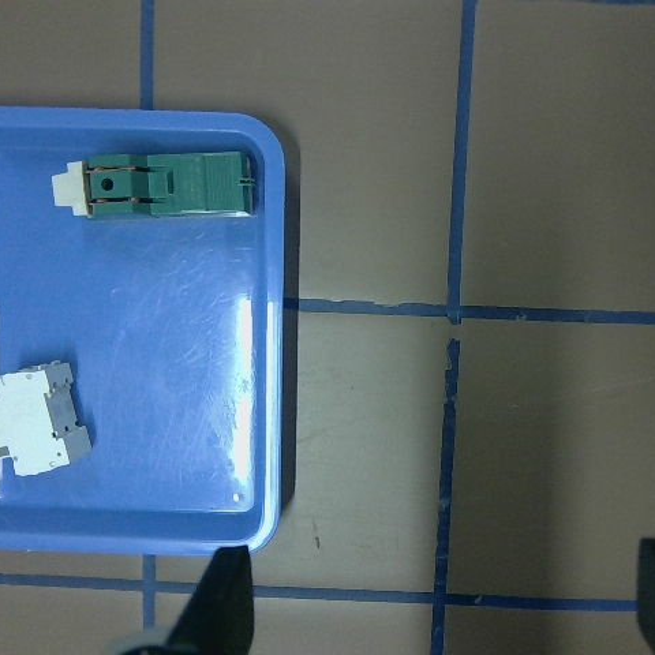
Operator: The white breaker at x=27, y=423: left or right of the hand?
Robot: left
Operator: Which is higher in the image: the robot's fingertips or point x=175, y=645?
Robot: the robot's fingertips
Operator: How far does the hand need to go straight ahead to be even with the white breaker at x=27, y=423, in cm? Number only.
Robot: 30.6
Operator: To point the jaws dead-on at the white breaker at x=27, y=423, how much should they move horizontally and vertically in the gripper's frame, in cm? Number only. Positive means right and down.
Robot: [-28.6, 4.8]
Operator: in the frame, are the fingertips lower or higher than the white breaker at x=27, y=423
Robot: lower
